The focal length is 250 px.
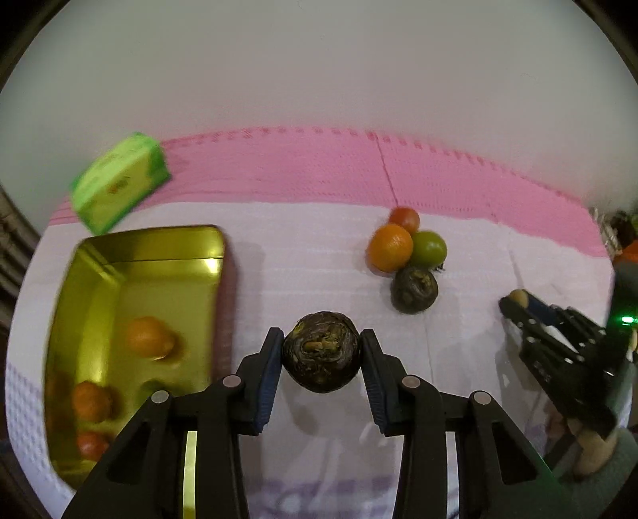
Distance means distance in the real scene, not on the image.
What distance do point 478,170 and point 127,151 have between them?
497 mm

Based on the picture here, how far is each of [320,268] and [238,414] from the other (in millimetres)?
153

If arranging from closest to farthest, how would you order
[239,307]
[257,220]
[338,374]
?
[338,374], [239,307], [257,220]

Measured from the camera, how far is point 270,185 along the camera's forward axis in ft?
0.838

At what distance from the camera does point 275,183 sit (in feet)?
0.847

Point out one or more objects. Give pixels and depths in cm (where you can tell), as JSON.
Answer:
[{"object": "dark wrinkled fruit", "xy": [321, 351], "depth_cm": 10.1}, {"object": "green tissue pack", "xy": [120, 182], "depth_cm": 19.9}, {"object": "gold tin", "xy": [100, 256]}, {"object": "green fruit", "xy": [429, 250], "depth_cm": 19.0}, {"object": "red fruit", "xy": [404, 218], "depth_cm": 20.9}]

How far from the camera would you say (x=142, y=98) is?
0.234m

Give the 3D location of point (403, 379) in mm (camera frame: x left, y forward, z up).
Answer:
(-29, 76, -39)

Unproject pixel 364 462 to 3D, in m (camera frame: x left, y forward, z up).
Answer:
(-0.031, 0.131, -0.135)

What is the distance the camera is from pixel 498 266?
0.221 meters

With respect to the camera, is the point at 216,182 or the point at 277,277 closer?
the point at 277,277

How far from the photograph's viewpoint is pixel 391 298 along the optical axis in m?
0.197

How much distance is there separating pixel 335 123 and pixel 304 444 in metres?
0.376

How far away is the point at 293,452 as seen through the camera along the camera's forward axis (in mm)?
134

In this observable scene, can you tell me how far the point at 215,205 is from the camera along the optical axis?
0.782 feet

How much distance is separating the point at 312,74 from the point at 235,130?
0.141 meters

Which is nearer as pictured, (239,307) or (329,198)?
(239,307)

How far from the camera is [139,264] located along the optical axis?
196mm
